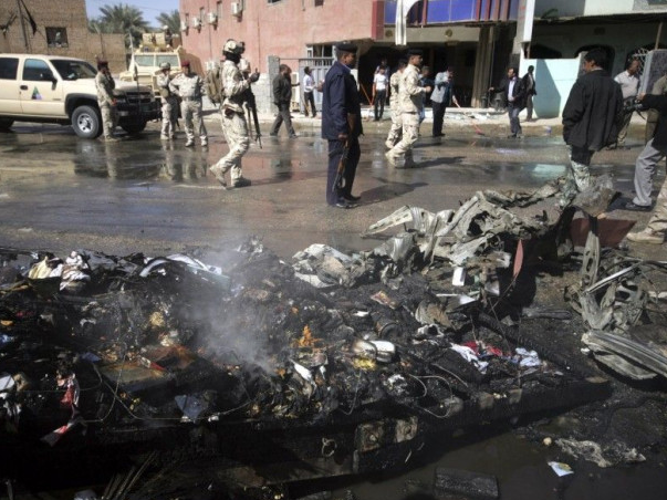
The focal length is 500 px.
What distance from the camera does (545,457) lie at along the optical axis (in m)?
2.91

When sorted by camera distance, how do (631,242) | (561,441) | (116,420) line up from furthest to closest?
(631,242) → (561,441) → (116,420)

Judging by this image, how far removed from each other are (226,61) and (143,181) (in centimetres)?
267

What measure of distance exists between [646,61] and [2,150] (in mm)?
16049

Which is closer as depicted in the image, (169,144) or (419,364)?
(419,364)

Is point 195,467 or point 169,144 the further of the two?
point 169,144

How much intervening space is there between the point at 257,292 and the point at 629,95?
11143 millimetres

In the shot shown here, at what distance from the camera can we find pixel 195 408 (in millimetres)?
2582

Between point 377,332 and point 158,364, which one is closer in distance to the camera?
point 158,364

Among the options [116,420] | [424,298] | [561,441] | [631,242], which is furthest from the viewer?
[631,242]

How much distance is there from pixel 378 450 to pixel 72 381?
5.50ft

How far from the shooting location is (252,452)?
263cm

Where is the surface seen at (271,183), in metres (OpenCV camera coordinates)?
(-1.06, -1.14, 8.46)

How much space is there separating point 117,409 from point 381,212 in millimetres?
4650

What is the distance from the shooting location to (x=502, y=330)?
3.71 metres

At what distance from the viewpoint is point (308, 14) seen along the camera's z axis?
73.3 ft

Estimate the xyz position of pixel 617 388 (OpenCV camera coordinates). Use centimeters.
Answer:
(188, 92, 340)

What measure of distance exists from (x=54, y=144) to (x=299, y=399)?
40.8 feet

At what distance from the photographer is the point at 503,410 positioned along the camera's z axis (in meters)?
3.02

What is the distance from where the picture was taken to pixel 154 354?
2.96 m

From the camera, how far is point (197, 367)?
9.27 ft

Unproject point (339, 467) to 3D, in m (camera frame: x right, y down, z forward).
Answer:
(0.03, 1.17, 2.69)

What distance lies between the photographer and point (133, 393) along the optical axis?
2626 mm
